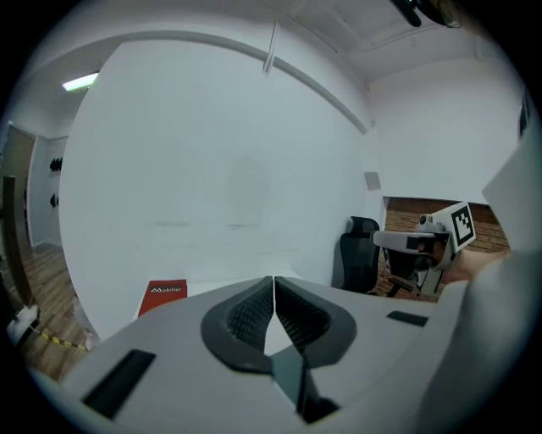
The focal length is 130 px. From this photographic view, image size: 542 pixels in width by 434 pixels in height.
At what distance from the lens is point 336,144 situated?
0.869 meters

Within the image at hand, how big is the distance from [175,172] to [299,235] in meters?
0.724

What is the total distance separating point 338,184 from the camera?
91.5 cm

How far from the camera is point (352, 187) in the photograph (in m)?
1.028

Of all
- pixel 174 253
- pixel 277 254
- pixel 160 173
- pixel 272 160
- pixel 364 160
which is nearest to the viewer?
pixel 160 173

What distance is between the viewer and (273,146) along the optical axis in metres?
0.627

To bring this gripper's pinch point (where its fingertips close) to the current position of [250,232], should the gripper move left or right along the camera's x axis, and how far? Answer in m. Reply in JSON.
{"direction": "left", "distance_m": 0.115}

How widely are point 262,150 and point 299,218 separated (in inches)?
17.22

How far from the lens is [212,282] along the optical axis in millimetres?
549

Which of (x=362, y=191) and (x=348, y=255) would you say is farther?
(x=362, y=191)

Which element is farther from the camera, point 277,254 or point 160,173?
point 277,254

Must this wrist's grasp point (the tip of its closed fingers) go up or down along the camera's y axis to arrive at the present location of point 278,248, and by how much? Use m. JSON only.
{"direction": "down", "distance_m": 0.133}

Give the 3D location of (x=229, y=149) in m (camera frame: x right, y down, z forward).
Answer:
(-0.194, -0.303, 0.526)

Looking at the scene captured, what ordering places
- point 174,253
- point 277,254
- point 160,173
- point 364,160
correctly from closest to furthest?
point 160,173, point 174,253, point 277,254, point 364,160

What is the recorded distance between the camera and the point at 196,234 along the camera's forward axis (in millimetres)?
504

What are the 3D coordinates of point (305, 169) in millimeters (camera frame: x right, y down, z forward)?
(206, -290, 743)

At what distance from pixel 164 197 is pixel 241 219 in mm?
350

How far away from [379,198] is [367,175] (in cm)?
27.9

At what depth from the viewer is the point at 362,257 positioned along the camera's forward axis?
0.951 meters

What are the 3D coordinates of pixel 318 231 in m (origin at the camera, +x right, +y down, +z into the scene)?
(0.331, 0.110, 0.862)

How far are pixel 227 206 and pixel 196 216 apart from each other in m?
0.140

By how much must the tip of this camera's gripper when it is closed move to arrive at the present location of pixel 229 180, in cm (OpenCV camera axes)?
(-19.7, -21.7, 43.9)

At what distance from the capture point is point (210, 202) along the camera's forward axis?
20.51 inches

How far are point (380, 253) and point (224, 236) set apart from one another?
166.3 cm

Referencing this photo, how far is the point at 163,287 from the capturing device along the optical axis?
1.259ft

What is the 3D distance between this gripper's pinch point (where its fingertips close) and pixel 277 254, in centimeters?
62.9

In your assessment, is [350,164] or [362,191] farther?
[362,191]
